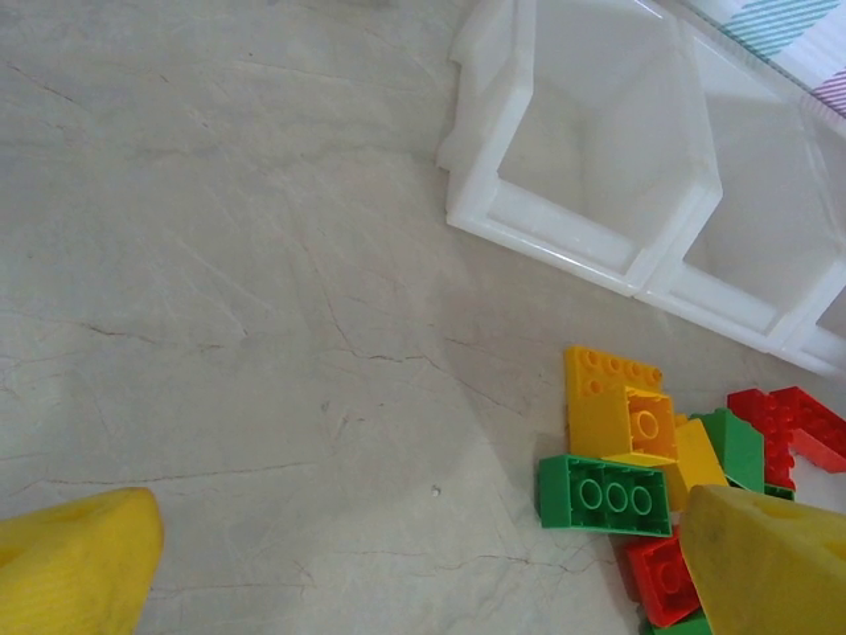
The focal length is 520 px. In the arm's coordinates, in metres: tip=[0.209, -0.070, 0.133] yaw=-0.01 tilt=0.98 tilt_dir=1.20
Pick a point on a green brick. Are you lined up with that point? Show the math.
Green brick: at (588, 495)
Spot straight below the gripper: (265, 538)
Gap right in the image ≈ 0.142 m
Gap up in the image ≈ 0.019 m
Image right, in the arm's axes = (cos(yaw), sin(yaw)) = (cos(-0.01), sin(-0.01)) = (1.000, -0.010)
Image up, in the arm's axes = (-sin(yaw), cos(yaw)) = (0.010, 1.000)
Move = gap right · image right + gap up · image up = 0.142 · (1.000, -0.010) + 0.019 · (0.010, 1.000) = (0.142, 0.018) m
New position = tip + move = (0.209, -0.070) + (0.142, 0.018) = (0.351, -0.052) m
Distance to move = √(0.142² + 0.018²) = 0.143 m
Lined up (within 0.02 m)? 0.143 ≥ 0.02, so no
